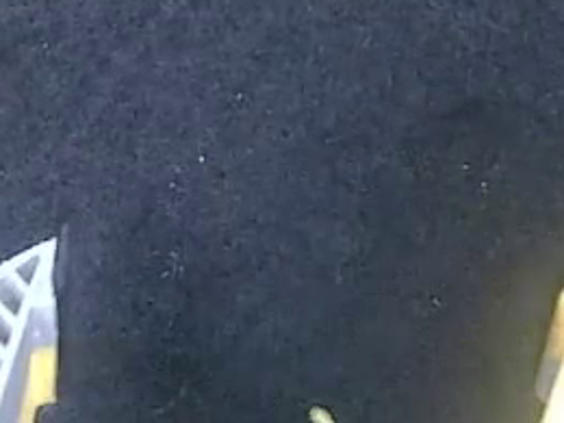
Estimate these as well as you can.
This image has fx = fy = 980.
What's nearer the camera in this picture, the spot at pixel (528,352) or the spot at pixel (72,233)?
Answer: the spot at pixel (72,233)
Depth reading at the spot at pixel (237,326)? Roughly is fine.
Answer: 7 in
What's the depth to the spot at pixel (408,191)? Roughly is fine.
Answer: 7 in
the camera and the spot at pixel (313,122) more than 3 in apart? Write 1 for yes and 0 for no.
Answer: 1
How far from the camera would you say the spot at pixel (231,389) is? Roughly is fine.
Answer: 7 in
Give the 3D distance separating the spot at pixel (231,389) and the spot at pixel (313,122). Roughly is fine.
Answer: 2 in
